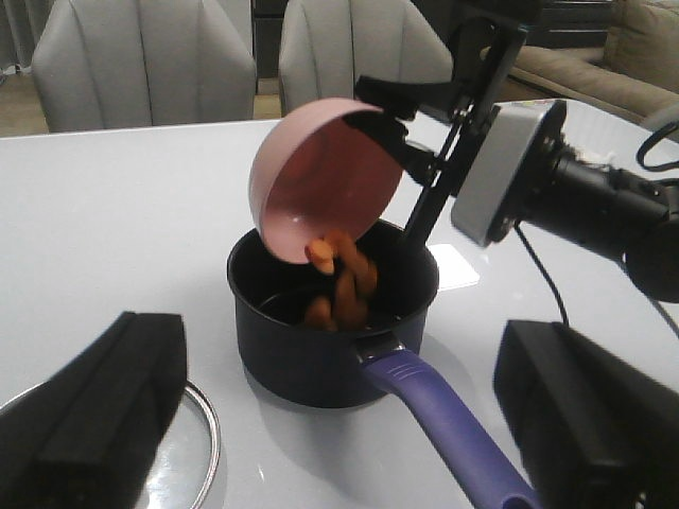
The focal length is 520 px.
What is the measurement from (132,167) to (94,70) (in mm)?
588

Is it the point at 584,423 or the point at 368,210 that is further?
the point at 368,210

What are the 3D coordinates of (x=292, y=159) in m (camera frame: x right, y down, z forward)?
(-0.037, -0.055, 0.401)

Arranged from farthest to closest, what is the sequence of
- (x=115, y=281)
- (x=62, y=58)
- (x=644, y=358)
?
1. (x=62, y=58)
2. (x=115, y=281)
3. (x=644, y=358)

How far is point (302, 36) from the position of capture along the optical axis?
128.3 centimetres

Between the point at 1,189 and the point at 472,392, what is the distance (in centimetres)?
62.0

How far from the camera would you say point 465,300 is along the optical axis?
52.5cm

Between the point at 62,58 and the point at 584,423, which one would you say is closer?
the point at 584,423

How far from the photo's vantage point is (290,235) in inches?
16.38

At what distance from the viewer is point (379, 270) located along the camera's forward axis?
0.489 meters

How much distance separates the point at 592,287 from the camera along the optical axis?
55.5 cm

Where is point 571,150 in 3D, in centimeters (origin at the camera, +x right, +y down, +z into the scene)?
(14.1, -4.9, 31.9)

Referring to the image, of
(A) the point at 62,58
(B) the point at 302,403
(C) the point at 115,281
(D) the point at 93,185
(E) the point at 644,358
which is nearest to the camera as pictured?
(B) the point at 302,403

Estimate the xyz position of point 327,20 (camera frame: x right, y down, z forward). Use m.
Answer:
(-0.034, -0.540, 1.342)

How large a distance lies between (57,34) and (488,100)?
1105 millimetres

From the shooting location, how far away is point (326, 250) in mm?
396

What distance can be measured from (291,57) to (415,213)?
991 millimetres

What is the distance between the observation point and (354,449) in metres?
0.376

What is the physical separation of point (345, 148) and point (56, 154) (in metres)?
0.548

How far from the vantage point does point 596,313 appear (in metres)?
0.520

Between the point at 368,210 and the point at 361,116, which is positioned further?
the point at 368,210

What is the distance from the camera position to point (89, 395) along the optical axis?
0.265 ft

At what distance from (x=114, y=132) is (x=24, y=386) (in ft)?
1.767
